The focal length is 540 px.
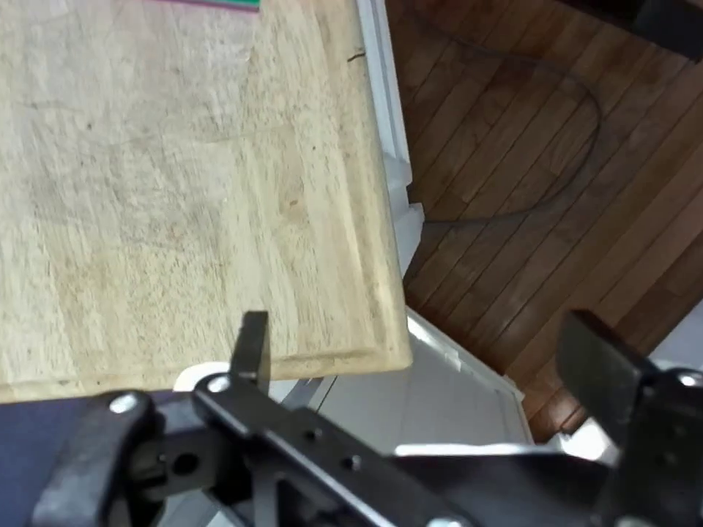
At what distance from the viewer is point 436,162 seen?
1.208 meters

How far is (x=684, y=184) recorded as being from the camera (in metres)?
1.131

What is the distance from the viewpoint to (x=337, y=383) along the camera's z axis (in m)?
0.679

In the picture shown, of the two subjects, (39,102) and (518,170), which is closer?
(39,102)

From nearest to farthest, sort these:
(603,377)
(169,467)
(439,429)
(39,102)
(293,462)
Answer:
1. (293,462)
2. (169,467)
3. (603,377)
4. (39,102)
5. (439,429)

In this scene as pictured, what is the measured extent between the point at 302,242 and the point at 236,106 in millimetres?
92

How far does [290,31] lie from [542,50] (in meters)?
0.968

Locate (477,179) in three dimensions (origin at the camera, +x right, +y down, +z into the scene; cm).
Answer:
(27.3, -18.3, 120.0)

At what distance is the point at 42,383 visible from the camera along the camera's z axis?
38.3 centimetres

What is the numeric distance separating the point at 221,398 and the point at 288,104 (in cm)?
24.3

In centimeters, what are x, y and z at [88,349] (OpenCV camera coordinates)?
(-18.7, 6.1, 36.9)

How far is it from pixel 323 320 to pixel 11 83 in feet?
0.866

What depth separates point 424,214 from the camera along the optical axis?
1.232 metres

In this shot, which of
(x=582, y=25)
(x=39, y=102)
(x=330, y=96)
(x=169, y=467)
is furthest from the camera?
(x=582, y=25)

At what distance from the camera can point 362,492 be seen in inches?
3.03

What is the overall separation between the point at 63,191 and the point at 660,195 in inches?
44.99

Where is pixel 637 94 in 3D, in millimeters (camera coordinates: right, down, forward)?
(564, -335, 1113)

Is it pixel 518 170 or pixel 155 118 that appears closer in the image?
pixel 155 118

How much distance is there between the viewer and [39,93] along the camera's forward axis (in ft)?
1.132

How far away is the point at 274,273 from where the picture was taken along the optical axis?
1.099ft

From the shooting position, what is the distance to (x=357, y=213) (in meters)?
0.319

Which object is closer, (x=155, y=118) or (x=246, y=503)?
(x=246, y=503)

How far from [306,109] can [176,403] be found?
0.236 m
